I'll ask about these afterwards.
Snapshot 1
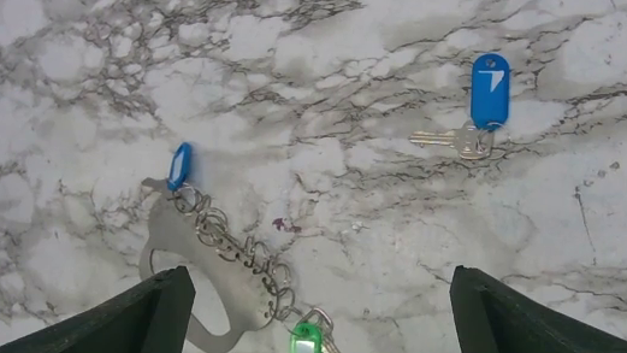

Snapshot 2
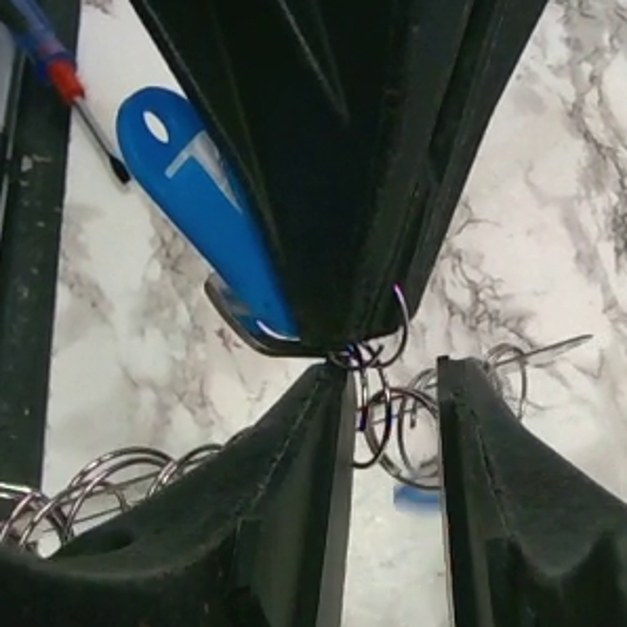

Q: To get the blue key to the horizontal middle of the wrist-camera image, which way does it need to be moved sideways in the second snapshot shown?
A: Right
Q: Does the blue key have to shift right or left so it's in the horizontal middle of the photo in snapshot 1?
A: Left
